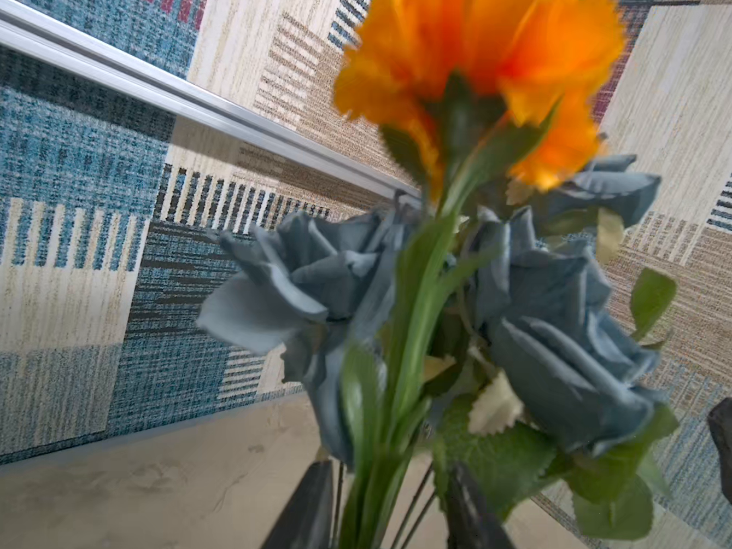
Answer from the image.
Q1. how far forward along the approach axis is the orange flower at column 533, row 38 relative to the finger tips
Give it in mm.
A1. Looks like 38 mm.

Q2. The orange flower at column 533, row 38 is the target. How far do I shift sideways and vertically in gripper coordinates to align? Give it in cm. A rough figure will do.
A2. You'd move 4 cm right and 9 cm up.

